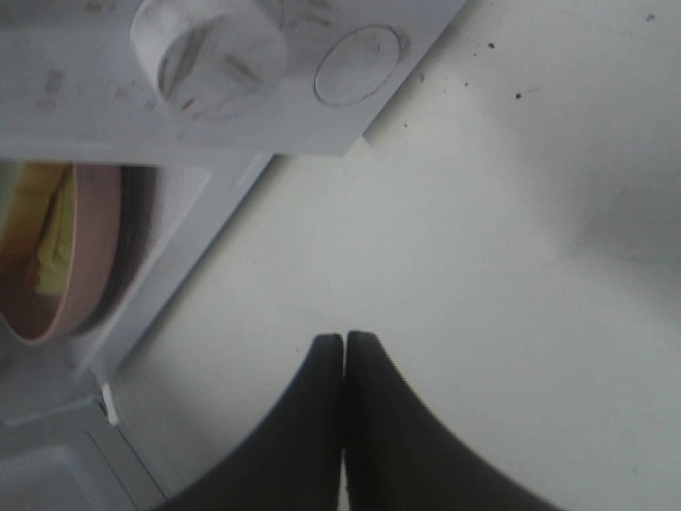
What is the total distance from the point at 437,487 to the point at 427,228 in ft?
0.57

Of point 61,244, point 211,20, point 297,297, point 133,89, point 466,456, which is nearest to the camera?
point 466,456

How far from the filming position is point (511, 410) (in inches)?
8.33

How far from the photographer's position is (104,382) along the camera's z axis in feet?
1.47

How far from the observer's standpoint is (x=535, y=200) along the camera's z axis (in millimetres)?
200

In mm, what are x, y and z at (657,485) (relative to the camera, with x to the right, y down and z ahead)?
(105, 83, 178)

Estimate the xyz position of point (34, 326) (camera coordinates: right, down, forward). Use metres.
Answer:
(-0.199, 0.060, 0.350)

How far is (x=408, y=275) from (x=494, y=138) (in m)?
0.07

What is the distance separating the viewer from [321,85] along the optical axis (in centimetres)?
19.1

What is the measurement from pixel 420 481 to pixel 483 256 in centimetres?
16.0

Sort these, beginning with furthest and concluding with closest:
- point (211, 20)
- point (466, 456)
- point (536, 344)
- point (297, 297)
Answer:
point (297, 297), point (536, 344), point (211, 20), point (466, 456)

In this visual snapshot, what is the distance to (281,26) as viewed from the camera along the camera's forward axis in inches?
6.28

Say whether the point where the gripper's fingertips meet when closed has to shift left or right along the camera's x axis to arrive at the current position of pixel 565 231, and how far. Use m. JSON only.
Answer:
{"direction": "right", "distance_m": 0.081}

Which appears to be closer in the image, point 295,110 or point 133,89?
point 133,89

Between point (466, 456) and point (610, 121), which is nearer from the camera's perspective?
point (466, 456)

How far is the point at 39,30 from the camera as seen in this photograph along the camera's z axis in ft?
0.41

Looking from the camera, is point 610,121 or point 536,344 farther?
point 536,344

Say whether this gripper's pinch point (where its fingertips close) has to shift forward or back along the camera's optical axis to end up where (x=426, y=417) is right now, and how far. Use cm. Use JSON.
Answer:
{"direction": "back", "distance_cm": 3.8}

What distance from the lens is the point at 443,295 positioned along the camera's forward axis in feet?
0.76

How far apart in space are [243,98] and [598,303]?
0.454 ft

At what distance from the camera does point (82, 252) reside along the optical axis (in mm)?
285

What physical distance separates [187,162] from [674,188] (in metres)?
0.16

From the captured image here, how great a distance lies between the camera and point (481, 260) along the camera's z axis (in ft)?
0.71

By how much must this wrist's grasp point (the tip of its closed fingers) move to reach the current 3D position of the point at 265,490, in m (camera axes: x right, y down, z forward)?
(-0.009, -0.001, -0.057)

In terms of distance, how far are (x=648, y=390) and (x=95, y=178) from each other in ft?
0.86

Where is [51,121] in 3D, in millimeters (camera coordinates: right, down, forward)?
(-80, -31, 149)

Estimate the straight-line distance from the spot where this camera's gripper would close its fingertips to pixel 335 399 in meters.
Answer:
0.03
